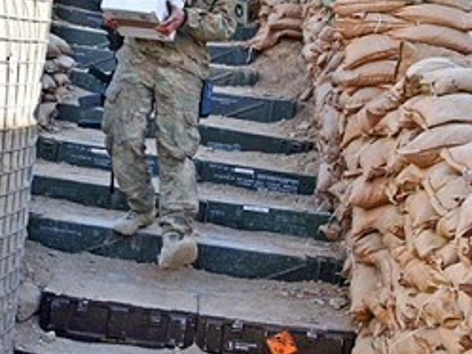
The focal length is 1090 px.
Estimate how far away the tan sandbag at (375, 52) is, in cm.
400.4
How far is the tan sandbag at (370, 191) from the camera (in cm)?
360.0
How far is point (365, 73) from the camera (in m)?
4.004
